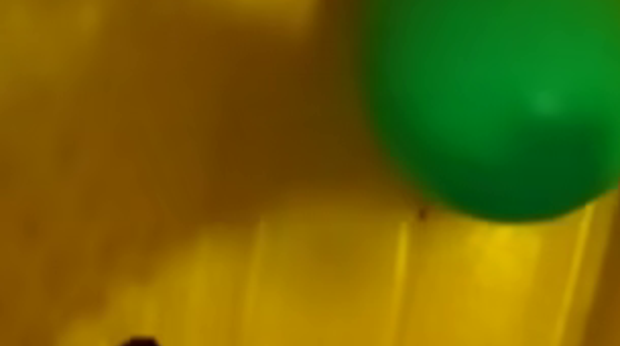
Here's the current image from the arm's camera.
> Report the depth value at the spot at <350, 322>.
roughly 0.225 m
> Report the depth value at the spot at <259, 247>.
roughly 0.219 m
> Report the depth value at the spot at <127, 53>.
roughly 0.165 m
> Report the depth value at the spot at <33, 174>.
roughly 0.140 m
